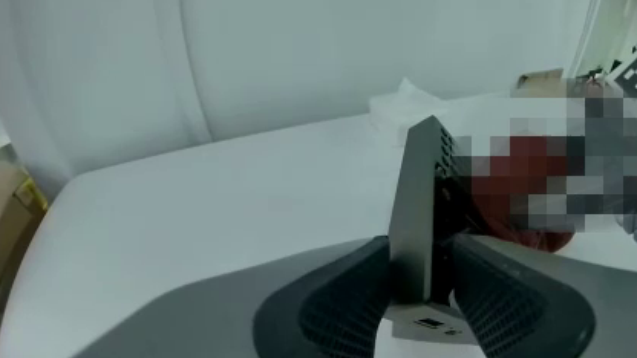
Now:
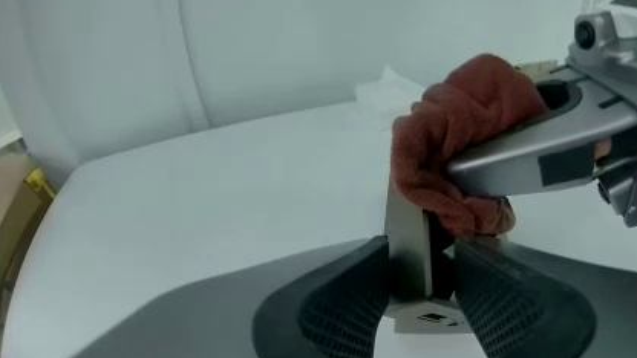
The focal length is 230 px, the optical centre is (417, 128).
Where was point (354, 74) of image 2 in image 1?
[364, 84]
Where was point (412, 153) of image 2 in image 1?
moved
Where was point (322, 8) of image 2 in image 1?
[333, 14]
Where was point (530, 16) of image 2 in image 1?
[538, 25]
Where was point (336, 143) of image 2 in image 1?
[350, 160]
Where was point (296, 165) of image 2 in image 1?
[308, 185]
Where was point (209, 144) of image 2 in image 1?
[211, 159]
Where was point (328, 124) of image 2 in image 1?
[340, 139]
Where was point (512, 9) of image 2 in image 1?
[521, 19]
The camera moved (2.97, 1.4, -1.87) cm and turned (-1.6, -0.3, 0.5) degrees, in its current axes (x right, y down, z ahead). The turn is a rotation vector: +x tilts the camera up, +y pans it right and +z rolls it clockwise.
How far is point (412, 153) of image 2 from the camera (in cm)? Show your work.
In image 1: it moved, so can't triangulate
Depth ≈ 10.6 cm
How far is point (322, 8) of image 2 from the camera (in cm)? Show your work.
In image 1: (333, 14)
Lens distortion: too large to triangulate
Depth ≈ 38.9 cm
